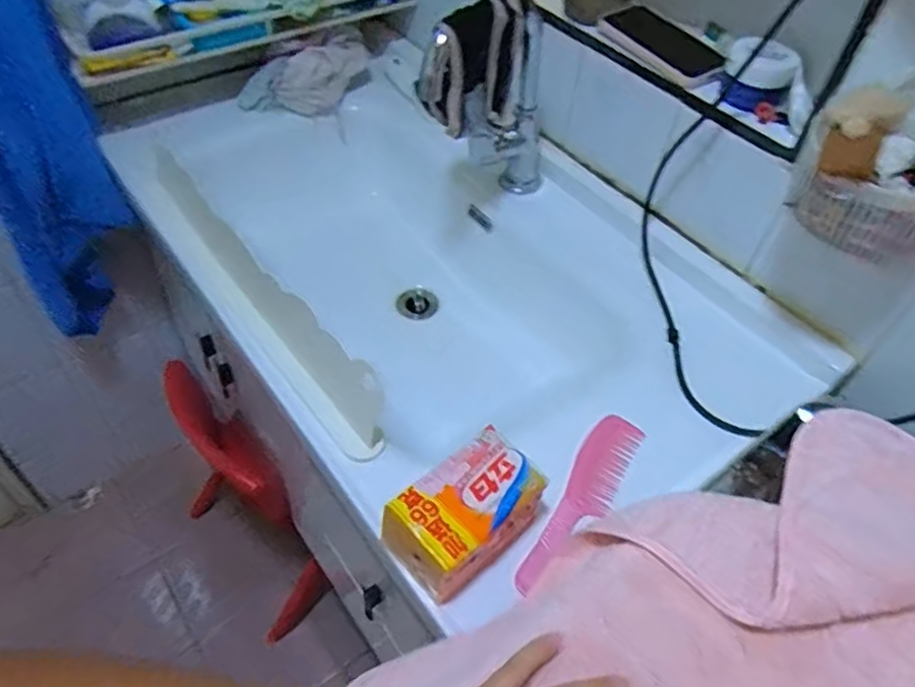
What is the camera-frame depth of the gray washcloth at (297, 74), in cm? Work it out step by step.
Edges: (238, 106), (369, 55)
Real size across the view ≈ 20.1 cm
Apparent size = √((369 - 238)² + (106 - 55)²) = 141 px
Focal length ≈ 670 px
Depth = focal length · real size / apparent size = 670 · 20.1 / 141 = 95.5 cm
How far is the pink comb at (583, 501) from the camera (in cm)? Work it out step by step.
Edges: (614, 415), (523, 595)
Real size across the view ≈ 17.9 cm
Apparent size = √((614 - 523)² + (595 - 415)²) = 202 px
Depth = focal length · real size / apparent size = 670 · 17.9 / 202 = 59.4 cm
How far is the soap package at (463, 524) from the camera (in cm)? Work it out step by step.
Edges: (404, 565), (527, 457)
Real size across the view ≈ 13.1 cm
Apparent size = √((527 - 404)² + (565 - 457)²) = 164 px
Depth = focal length · real size / apparent size = 670 · 13.1 / 164 = 53.5 cm
